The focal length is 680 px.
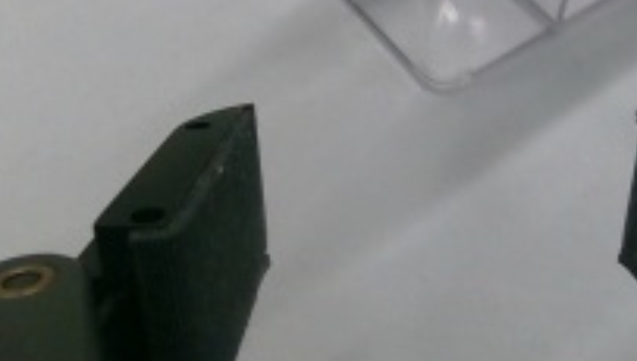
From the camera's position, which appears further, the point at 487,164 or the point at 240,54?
the point at 240,54

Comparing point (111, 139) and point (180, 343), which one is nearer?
point (180, 343)

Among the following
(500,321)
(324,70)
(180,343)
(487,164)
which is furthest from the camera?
(324,70)

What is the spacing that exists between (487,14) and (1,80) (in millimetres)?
138

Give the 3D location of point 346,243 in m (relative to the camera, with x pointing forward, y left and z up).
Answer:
(0.165, -0.007, -0.015)

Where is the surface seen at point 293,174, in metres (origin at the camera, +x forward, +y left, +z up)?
(0.177, 0.006, 0.001)

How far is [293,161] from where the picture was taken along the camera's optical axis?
0.179m

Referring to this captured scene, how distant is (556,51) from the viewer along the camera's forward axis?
189 millimetres

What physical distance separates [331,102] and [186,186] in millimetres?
104

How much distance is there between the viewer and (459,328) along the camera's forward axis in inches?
5.91

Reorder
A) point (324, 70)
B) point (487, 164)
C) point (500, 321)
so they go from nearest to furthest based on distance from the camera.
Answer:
1. point (500, 321)
2. point (487, 164)
3. point (324, 70)

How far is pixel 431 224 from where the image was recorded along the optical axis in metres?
0.165

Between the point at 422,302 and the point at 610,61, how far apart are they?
0.091 meters

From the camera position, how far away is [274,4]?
208 mm

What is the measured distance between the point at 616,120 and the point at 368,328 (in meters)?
0.088

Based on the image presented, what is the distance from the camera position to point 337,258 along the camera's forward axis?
16.3cm

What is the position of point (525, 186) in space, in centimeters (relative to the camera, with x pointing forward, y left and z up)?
(16.8, -5.3, -0.2)

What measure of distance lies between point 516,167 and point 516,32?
0.045m

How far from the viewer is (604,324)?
0.147 m

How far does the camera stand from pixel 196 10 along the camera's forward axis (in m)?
0.210

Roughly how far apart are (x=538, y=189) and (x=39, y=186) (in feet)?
0.415

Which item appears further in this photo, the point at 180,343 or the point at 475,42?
the point at 475,42

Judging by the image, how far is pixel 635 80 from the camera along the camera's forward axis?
0.181 meters
